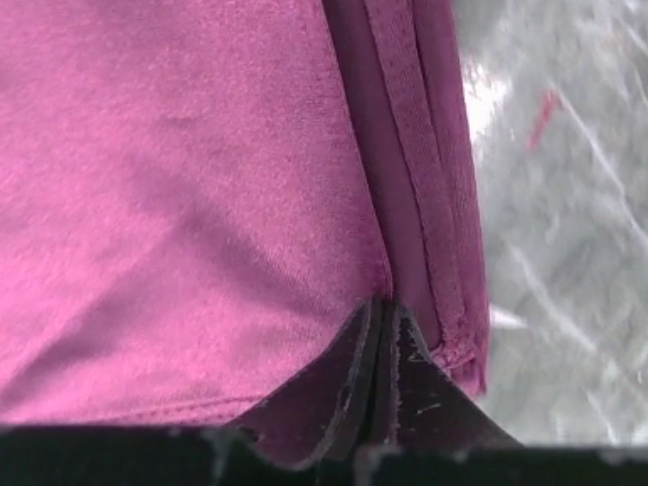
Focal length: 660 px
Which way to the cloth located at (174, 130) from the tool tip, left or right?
left
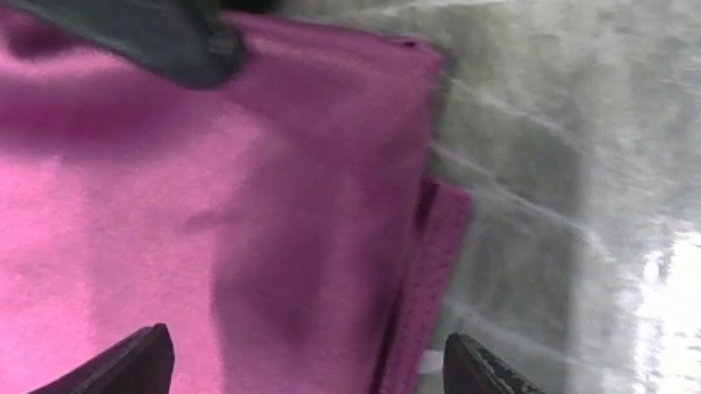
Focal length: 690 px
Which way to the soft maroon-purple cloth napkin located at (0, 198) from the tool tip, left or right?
left
